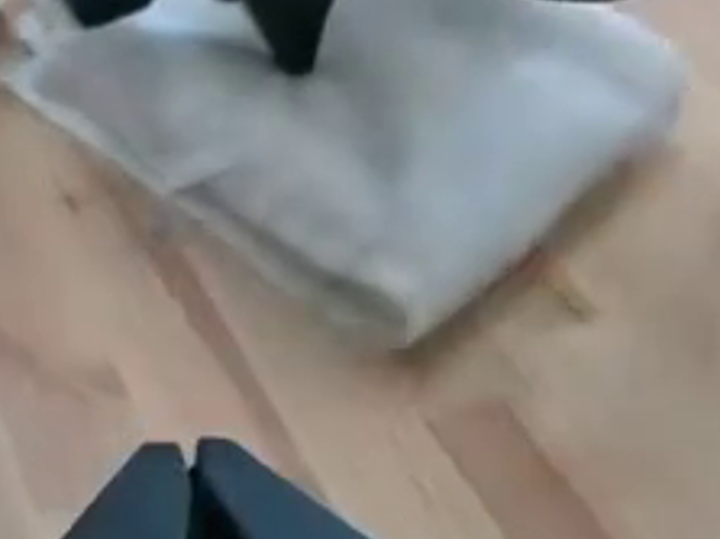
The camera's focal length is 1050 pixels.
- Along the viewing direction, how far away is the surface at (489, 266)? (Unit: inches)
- 16.2 in
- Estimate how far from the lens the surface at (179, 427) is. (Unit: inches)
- 13.2 in
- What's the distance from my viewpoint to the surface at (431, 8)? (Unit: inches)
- 20.3 in
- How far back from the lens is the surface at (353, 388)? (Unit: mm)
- 362 mm
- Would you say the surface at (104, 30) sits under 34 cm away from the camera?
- nope
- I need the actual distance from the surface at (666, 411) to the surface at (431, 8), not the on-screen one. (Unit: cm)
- 22.5 cm
